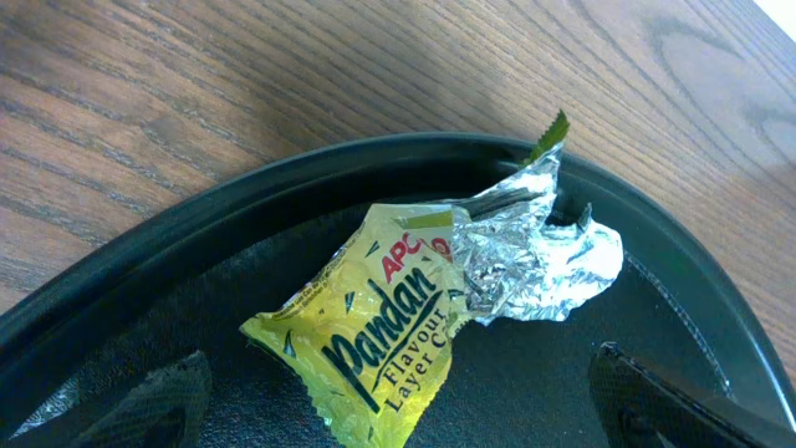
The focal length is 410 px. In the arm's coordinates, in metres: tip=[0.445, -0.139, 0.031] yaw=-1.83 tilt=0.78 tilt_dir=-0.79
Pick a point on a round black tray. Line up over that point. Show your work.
Round black tray: at (113, 286)
Where the gripper would land: (388, 365)
Error right in the image ≈ -0.061 m
Error up in the image ≈ 0.018 m
Image right, in the arm's axes = (cos(yaw), sin(yaw)) = (cos(-1.83), sin(-1.83)) = (-0.256, -0.967)
Image up, in the arm's axes = (-sin(yaw), cos(yaw)) = (0.967, -0.256)
Move = error right × image right + error up × image up = -0.061 × (-0.256, -0.967) + 0.018 × (0.967, -0.256) = (0.033, 0.054) m
New position = tip + move = (0.445, -0.139) + (0.033, 0.054) = (0.478, -0.085) m
Distance to move = √(0.033² + 0.054²) = 0.063 m
Already lined up (within 0.02 m)? 0.063 ≥ 0.02, so no
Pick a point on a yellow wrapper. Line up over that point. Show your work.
Yellow wrapper: at (379, 325)
Where the gripper would land: (388, 365)
Error right in the image ≈ -0.002 m
Error up in the image ≈ 0.010 m
Image right, in the arm's axes = (cos(yaw), sin(yaw)) = (cos(-1.83), sin(-1.83)) = (-0.256, -0.967)
Image up, in the arm's axes = (-sin(yaw), cos(yaw)) = (0.967, -0.256)
Move = error right × image right + error up × image up = -0.002 × (-0.256, -0.967) + 0.010 × (0.967, -0.256) = (0.010, -0.001) m
New position = tip + move = (0.445, -0.139) + (0.010, -0.001) = (0.455, -0.140) m
Distance to move = √(0.010² + (-0.001)²) = 0.010 m
Already lined up (within 0.02 m)? 0.010 < 0.02, so yes
